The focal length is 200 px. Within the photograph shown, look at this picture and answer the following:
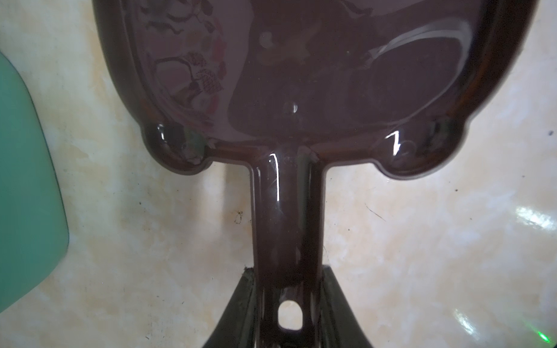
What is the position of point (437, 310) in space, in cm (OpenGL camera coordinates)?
(11.7, -9.4, -14.8)

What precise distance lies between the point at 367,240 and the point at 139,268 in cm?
18.3

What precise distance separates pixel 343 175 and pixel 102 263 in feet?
0.689

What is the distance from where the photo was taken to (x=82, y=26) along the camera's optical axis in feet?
0.393

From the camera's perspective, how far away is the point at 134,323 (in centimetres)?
19.7

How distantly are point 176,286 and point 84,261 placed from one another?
8.3cm

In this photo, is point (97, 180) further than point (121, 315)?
No

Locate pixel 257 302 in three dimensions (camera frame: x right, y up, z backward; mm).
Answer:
(-7, -43, -74)

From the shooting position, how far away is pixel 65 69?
129 millimetres

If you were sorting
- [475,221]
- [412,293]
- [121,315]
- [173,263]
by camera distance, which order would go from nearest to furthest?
[475,221], [412,293], [173,263], [121,315]

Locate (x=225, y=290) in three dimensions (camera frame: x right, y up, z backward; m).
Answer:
(-0.043, -0.088, -0.169)

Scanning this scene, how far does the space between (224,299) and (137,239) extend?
83mm

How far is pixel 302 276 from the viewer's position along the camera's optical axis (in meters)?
0.082

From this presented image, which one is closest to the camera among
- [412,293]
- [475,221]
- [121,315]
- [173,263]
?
[475,221]

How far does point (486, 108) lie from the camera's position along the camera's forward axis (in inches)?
4.11

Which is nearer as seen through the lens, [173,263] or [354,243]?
[354,243]

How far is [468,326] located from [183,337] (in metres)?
0.236

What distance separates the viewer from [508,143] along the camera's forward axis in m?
0.108

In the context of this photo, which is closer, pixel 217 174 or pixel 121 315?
pixel 217 174

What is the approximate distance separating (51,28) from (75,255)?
0.530 ft

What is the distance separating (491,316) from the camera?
0.472ft

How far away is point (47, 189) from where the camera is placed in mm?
151

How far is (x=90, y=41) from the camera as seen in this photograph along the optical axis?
122 mm
